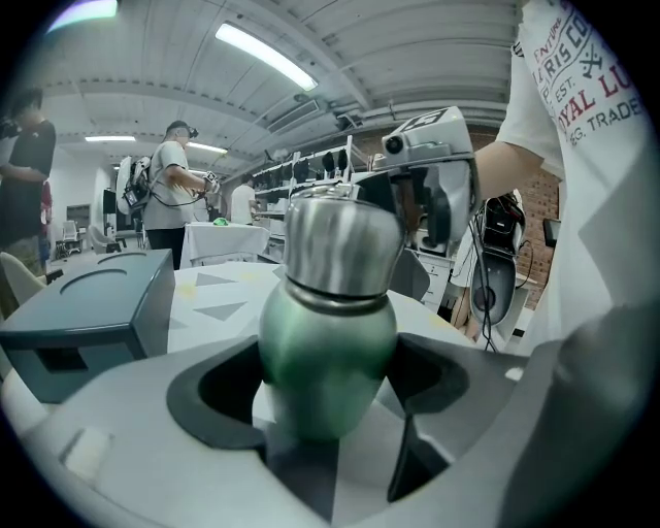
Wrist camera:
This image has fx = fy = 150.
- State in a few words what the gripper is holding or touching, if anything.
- A green bottle with a silver top
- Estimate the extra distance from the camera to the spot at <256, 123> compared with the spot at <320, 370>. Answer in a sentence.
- The camera's distance to the spot at <256, 123> is greater than its distance to the spot at <320, 370> by 2134 millimeters.
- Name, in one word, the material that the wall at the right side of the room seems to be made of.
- Brick
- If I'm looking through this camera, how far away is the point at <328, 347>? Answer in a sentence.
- Judging by eye, the point at <328, 347> is 79 millimeters from the camera.
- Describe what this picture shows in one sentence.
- A gripper's jaws surround a green bottle with a silver top on a table, in a busy workshop-like room where several people stand in the background.
